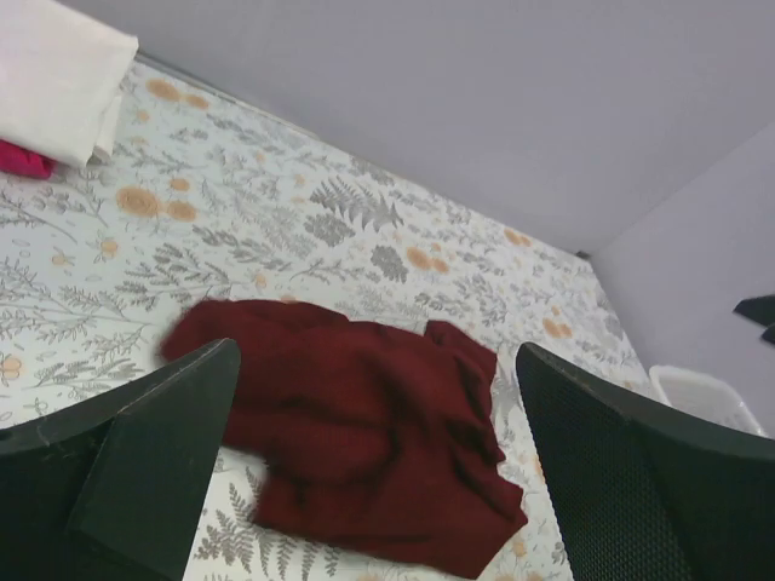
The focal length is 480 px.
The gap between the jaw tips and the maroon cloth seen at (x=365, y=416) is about 25.8 cm.
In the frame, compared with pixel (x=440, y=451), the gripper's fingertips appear higher.
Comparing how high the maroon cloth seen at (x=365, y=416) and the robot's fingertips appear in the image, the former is lower.
